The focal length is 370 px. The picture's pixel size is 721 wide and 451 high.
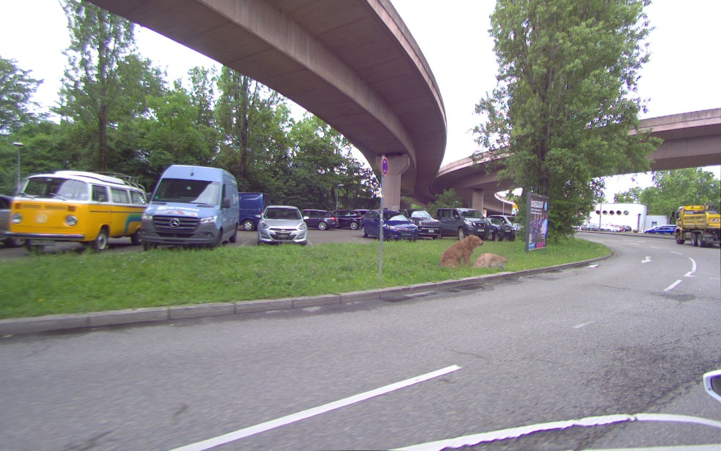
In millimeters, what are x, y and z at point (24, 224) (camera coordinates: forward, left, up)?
(8409, 7697, 70)

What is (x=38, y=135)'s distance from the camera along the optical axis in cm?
2547

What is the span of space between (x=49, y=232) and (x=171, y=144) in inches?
951

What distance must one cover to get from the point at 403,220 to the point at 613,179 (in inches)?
865

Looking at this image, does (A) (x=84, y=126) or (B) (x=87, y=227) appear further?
(A) (x=84, y=126)

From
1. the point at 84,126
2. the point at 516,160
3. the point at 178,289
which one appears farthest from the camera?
the point at 84,126

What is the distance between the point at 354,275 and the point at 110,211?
22.8 feet

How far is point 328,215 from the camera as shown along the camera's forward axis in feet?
87.7

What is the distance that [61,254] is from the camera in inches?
306

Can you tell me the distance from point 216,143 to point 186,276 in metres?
31.4

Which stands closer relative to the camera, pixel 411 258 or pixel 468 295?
pixel 468 295

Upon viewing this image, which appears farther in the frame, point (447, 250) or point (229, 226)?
point (229, 226)

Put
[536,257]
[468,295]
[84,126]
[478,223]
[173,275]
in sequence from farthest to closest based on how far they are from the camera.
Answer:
[84,126], [478,223], [536,257], [468,295], [173,275]

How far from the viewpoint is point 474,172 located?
6653 cm

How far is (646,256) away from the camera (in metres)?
19.3

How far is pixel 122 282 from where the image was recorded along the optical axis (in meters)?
6.67

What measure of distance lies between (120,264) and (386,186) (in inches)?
1418

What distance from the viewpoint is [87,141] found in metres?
25.0

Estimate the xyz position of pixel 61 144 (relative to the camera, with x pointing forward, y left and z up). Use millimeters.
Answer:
(26448, 21556, 5726)

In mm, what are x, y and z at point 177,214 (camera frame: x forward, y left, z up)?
(9668, 4847, 355)

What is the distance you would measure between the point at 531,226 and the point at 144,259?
55.4 feet

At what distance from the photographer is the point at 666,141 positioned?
4312cm

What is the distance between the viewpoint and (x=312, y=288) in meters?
7.51
